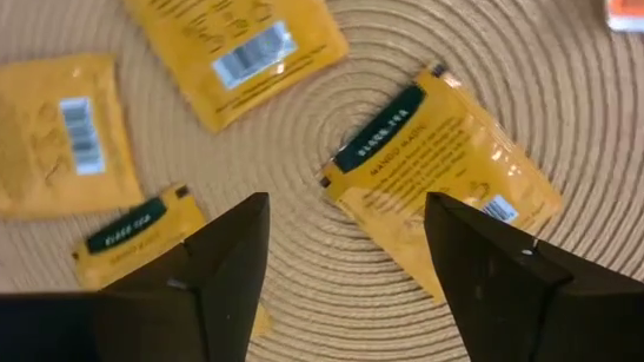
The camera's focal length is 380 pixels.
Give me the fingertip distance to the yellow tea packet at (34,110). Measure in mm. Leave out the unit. 136
